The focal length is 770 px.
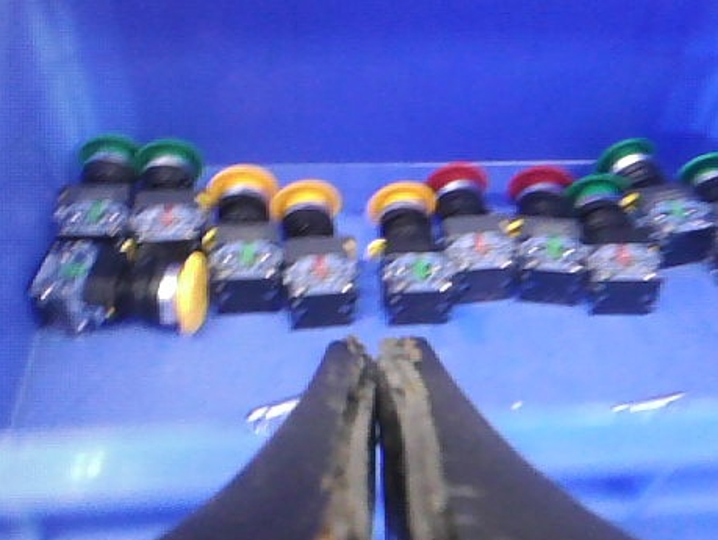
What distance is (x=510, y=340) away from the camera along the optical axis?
15.58 inches

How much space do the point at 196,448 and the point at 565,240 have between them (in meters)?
0.294

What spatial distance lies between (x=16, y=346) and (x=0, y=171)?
0.078m

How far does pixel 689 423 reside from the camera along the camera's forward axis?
166 mm

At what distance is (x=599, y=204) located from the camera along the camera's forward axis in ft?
1.398

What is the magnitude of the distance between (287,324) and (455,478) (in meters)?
0.319

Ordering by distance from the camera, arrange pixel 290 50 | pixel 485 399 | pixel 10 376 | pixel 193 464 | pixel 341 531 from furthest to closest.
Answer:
pixel 290 50
pixel 485 399
pixel 10 376
pixel 193 464
pixel 341 531

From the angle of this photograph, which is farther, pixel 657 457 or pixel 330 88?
pixel 330 88

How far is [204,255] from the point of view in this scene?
39.7 centimetres

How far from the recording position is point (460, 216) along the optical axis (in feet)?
1.376

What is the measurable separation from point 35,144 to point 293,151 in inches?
5.90

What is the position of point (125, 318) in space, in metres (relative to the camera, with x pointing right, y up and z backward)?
(-0.114, -0.023, -0.380)

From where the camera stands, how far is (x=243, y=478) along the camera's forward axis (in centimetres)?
8.2

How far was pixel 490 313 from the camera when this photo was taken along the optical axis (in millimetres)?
408

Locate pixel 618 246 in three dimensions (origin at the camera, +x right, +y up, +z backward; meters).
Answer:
(0.137, 0.013, -0.405)

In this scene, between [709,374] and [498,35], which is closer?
[709,374]

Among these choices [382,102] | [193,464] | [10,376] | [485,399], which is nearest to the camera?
[193,464]

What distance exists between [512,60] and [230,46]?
0.162m

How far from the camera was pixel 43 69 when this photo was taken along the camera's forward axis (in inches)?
15.56

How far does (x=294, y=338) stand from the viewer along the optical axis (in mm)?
388

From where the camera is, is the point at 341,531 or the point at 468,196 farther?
the point at 468,196

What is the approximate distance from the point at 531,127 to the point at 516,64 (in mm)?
48

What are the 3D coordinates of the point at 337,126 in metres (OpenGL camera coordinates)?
(-0.013, 0.088, -0.462)
